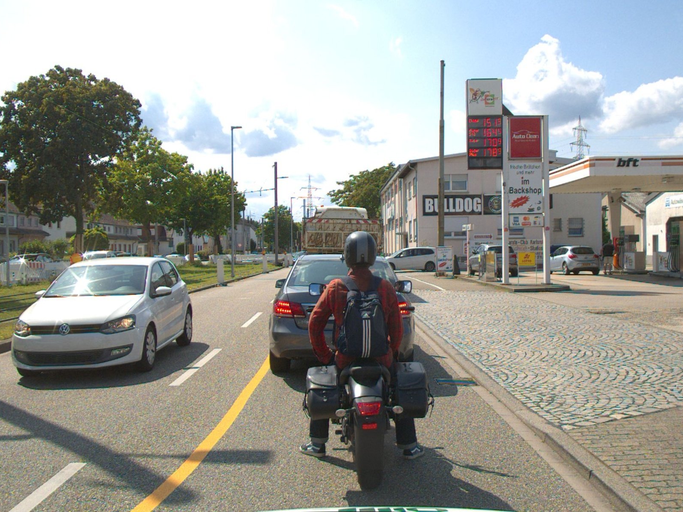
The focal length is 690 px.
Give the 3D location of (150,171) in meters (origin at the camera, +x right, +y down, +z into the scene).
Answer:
(-15.49, -6.52, 56.06)

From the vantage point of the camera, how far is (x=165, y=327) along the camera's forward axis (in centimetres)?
984

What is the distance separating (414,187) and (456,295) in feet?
102

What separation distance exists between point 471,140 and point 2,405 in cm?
2074

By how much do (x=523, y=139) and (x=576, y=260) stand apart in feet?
39.5

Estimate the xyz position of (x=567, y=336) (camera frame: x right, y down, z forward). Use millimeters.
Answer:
(3681, 1258, 11151)

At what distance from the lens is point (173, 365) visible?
942cm

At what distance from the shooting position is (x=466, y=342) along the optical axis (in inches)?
446

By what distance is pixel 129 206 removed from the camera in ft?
178

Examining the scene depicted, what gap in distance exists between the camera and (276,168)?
229 ft

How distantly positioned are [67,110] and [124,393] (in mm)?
35397

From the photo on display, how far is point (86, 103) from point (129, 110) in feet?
8.90

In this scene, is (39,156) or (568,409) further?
(39,156)

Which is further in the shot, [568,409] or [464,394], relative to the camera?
[464,394]

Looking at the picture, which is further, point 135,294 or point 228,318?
point 228,318

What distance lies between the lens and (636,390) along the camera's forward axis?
23.8 ft

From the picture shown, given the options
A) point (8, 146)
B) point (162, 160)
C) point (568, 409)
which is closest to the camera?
point (568, 409)

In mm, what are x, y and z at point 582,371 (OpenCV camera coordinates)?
(2859, 1312, 8142)

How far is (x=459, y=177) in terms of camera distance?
49.7 metres

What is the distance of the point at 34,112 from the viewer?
39793mm

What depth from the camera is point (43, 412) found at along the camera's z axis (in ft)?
22.4

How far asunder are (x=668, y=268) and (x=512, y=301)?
1599cm

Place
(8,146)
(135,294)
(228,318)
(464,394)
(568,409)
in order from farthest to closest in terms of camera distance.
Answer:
(8,146), (228,318), (135,294), (464,394), (568,409)
